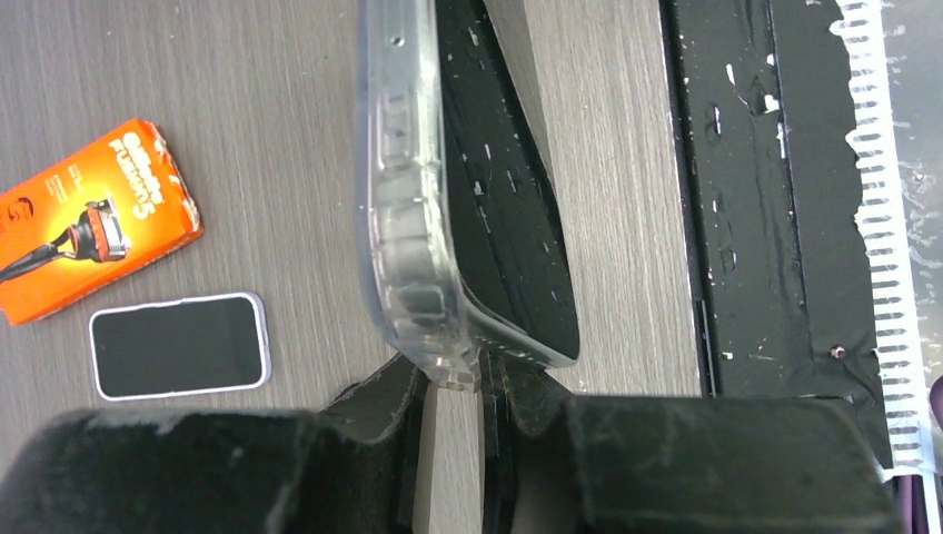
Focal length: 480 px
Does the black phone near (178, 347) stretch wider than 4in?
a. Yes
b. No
b. No
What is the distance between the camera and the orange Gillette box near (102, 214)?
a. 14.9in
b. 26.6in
a. 14.9in
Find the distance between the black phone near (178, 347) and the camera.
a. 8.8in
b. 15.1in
b. 15.1in
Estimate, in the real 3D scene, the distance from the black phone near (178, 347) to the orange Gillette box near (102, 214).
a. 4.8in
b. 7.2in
a. 4.8in
